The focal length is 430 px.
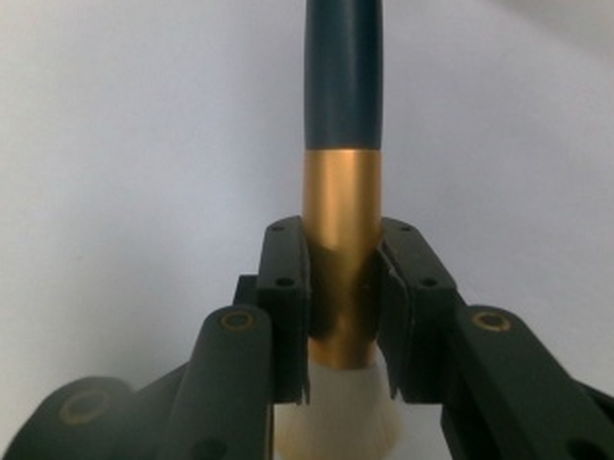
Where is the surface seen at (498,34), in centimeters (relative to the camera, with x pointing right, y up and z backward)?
(7.0, 7.2, -15.7)

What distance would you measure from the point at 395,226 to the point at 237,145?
3.23 inches

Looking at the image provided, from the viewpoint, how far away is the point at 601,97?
153 millimetres

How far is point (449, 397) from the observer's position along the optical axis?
7.0 centimetres

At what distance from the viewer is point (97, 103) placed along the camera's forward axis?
158 mm

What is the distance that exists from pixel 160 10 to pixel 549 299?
176 mm

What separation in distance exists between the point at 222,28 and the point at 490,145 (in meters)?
0.108

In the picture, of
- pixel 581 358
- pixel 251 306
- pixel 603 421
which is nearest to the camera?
pixel 603 421

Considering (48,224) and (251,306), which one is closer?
(251,306)

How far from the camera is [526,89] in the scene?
154 millimetres

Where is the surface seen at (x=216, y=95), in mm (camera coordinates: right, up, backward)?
(-34, 50, -157)

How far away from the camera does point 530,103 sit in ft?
0.504

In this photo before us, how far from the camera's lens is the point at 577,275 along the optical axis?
0.146 m

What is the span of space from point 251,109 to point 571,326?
133mm

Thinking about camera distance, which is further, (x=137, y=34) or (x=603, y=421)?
(x=137, y=34)

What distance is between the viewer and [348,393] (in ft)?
0.271

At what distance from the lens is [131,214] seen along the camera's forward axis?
0.502ft

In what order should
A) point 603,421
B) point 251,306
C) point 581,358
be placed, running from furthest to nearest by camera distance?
point 581,358 > point 251,306 > point 603,421

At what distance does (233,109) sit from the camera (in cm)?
15.6

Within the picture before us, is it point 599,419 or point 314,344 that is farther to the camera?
point 314,344

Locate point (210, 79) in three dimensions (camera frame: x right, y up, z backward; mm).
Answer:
(-36, 56, -158)

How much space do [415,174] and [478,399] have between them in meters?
0.105

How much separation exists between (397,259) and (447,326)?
0.048 ft
